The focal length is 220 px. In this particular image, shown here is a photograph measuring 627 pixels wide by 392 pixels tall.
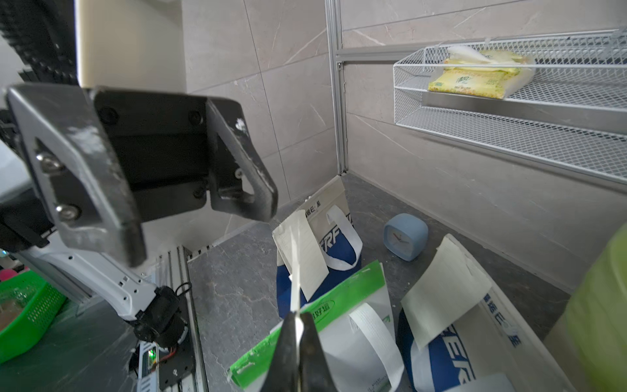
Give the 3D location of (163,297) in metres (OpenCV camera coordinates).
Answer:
(-0.288, 0.195, 0.457)

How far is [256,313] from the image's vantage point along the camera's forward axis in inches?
21.15

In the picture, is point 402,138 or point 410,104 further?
point 402,138

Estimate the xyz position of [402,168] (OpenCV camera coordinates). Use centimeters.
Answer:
(33.7, -9.0, 73.9)

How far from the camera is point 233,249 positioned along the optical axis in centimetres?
72.1

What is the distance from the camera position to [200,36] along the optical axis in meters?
0.579

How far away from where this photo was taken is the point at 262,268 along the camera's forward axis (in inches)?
25.19

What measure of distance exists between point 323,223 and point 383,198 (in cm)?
43.9

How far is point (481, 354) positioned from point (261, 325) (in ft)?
1.374

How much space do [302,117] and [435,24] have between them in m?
0.456

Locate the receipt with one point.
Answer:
[295, 291]

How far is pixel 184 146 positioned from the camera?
0.438ft

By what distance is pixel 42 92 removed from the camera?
84mm

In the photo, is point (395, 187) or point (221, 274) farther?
point (395, 187)

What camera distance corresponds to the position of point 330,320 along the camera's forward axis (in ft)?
0.827

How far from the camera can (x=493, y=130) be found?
435 mm

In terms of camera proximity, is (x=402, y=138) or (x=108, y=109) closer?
(x=108, y=109)

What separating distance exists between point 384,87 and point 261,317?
2.303ft

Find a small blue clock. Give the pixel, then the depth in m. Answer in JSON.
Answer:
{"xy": [405, 237], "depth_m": 0.540}
